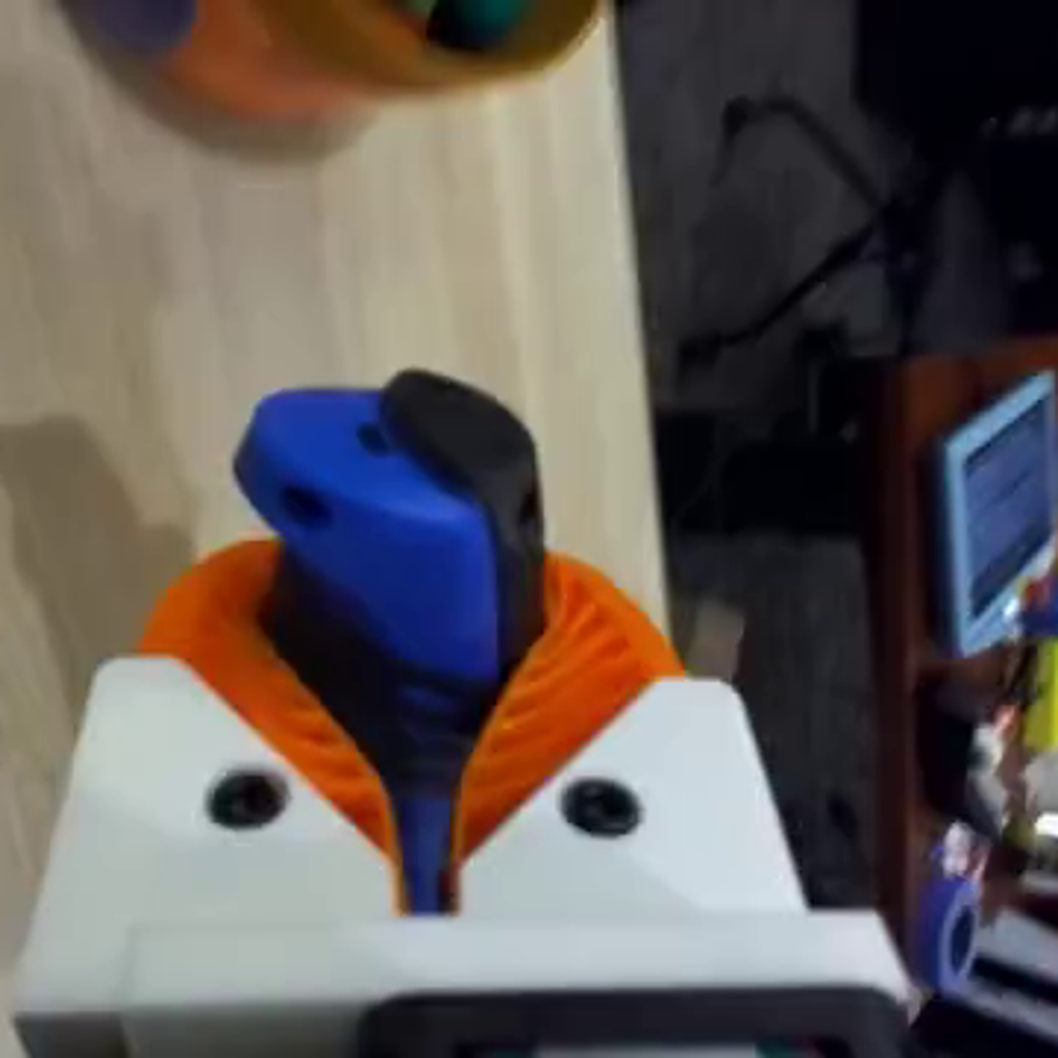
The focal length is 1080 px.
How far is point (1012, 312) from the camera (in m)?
2.193
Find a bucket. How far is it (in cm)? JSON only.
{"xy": [292, 60], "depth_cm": 24.9}
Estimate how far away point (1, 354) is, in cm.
27.4
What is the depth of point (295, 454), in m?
0.154
